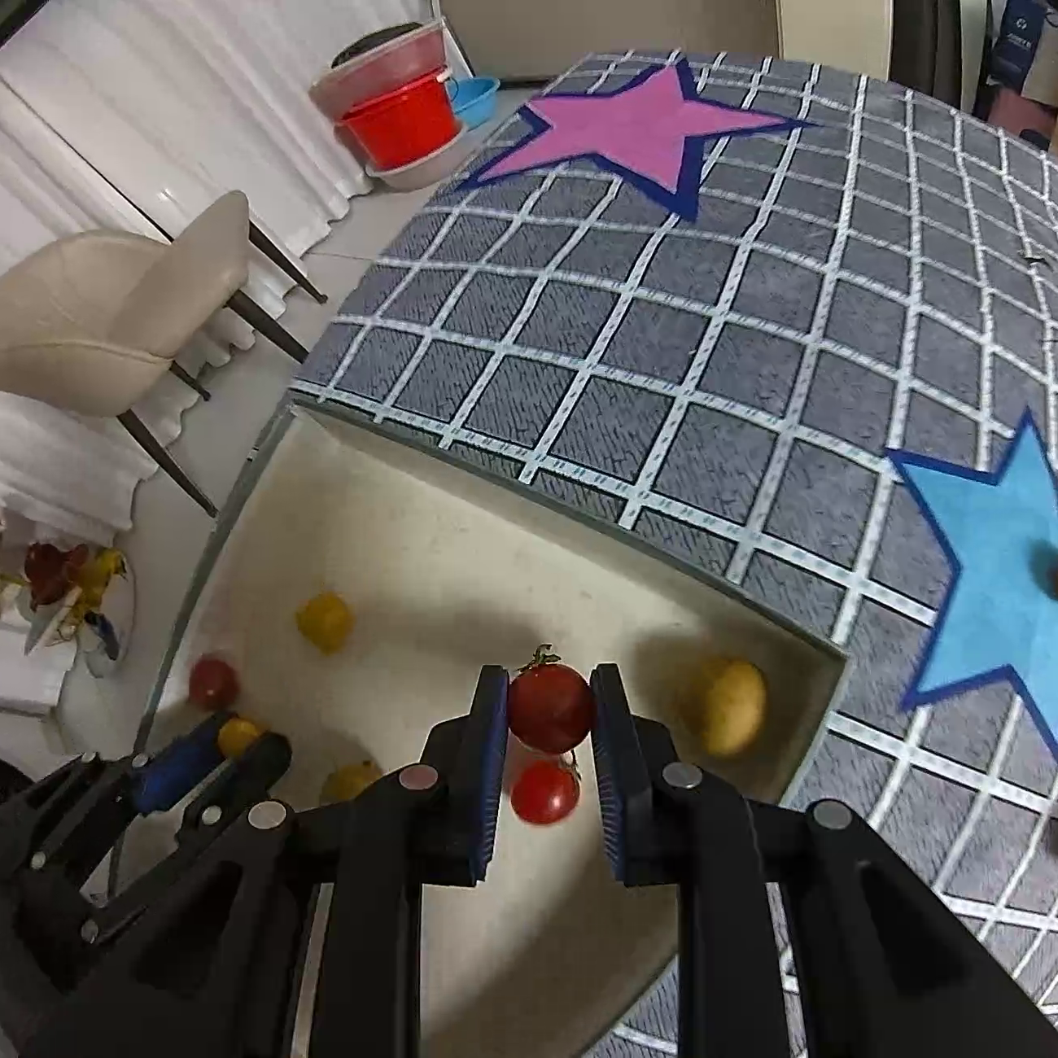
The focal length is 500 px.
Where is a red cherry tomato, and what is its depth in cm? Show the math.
Pixel: (551, 703)
Edge pixels: (517, 676), (583, 738)
Span in pixels = √((583 − 517)² + (738 − 676)²) = 91 px
Physical span ≈ 2.1 cm
Depth = focal length × physical span / span in pixels = 500 × 2.1 / 91 = 11.5 cm
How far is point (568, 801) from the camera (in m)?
0.126
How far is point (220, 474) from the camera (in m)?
1.024
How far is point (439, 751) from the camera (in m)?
0.088
